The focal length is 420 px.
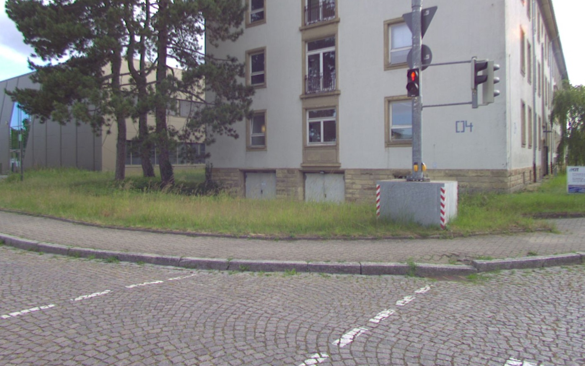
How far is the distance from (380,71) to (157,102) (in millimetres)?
10095

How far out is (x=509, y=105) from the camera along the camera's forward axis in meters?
16.8

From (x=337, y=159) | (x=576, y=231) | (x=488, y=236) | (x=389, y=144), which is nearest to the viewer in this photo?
(x=488, y=236)

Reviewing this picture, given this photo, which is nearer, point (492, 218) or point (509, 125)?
point (492, 218)

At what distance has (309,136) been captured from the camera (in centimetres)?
2193

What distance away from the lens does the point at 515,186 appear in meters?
17.9

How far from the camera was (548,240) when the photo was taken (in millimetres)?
7912

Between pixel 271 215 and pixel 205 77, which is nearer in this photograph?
pixel 271 215

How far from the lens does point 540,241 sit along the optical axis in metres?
7.91

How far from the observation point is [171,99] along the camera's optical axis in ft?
57.2

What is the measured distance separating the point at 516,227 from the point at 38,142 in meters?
41.7

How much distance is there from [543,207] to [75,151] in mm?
34096

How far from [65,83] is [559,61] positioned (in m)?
49.0

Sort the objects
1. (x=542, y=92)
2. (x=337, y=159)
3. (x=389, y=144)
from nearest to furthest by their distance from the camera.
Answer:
1. (x=389, y=144)
2. (x=337, y=159)
3. (x=542, y=92)

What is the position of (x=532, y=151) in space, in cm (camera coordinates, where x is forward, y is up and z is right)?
(2391, 173, 1332)

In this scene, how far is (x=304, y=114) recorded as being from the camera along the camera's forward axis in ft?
71.1

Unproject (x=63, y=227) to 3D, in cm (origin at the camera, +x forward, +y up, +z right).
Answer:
(940, -99, -525)

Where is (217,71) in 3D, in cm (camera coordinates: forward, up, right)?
(1831, 486, -336)

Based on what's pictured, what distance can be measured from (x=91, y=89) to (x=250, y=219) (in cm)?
1136

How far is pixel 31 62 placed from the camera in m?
17.7

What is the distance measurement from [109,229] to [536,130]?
78.5 ft

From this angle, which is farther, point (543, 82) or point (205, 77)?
point (543, 82)

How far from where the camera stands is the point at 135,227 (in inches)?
352
